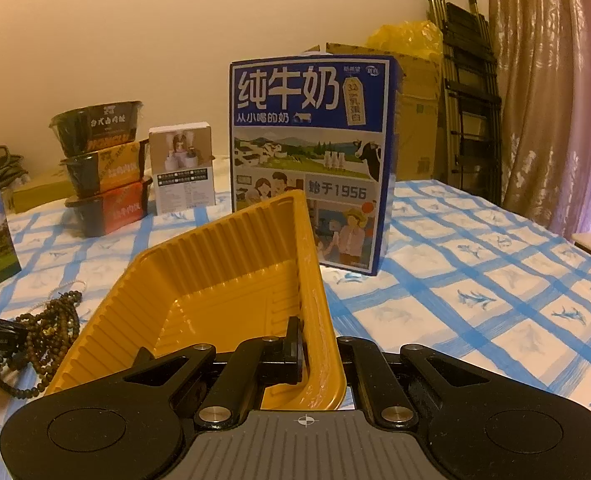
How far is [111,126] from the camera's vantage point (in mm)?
498

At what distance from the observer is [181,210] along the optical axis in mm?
638

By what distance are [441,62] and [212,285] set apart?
4.118 feet

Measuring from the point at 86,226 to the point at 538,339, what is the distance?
74.5 centimetres

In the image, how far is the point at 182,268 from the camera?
0.991ft

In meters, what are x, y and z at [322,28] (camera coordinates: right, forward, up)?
(0.109, 1.118, 0.917)

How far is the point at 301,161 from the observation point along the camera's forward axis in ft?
1.273

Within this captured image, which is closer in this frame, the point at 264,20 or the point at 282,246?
the point at 282,246

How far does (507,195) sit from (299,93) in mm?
1613

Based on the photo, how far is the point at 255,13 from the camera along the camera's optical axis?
1.018 metres

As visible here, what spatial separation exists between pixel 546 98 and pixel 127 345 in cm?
179.3

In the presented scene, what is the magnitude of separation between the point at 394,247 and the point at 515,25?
5.571ft

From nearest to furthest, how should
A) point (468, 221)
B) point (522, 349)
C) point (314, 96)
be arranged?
point (522, 349), point (314, 96), point (468, 221)

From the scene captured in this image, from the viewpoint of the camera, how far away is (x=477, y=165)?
142.7 cm

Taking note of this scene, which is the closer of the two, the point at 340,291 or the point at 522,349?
the point at 522,349

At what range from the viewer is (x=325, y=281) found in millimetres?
387

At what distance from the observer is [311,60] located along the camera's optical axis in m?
0.332

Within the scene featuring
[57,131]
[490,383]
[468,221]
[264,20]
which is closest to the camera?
[490,383]

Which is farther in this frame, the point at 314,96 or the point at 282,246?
the point at 314,96

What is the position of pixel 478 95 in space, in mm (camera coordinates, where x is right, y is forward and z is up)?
(945, 1286, 763)

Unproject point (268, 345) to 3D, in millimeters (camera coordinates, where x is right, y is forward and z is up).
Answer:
(-9, 94, -33)

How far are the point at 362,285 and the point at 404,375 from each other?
303mm

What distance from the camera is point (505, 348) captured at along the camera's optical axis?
25.5 centimetres
